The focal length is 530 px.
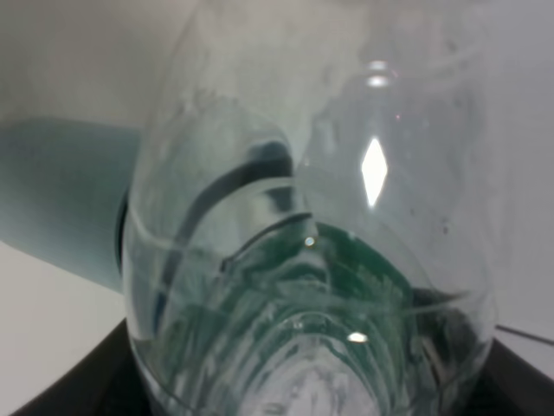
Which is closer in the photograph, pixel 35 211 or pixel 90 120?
pixel 35 211

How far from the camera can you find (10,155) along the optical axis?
24.7cm

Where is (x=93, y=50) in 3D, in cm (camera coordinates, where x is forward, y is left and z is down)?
(31.2, 10.8, -9.2)

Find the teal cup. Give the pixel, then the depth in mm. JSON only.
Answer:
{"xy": [52, 200], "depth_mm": 224}

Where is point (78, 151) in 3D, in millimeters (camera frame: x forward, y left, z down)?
(230, 87, -25)

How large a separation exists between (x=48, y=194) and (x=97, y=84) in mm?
116

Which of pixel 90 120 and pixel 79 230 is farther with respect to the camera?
pixel 90 120

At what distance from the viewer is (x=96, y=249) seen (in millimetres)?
212

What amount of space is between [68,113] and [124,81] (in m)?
0.05

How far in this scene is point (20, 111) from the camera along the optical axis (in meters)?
0.28

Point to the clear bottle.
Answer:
(302, 260)

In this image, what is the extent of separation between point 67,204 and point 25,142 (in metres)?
0.05

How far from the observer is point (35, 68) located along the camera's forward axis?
28.0 centimetres

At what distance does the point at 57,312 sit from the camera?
0.31 m

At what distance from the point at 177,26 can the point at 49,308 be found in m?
0.20

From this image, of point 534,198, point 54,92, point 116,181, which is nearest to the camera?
point 116,181

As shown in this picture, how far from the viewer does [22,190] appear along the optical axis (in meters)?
0.23

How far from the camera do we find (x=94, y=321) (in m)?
0.34

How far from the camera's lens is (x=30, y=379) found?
30.0cm
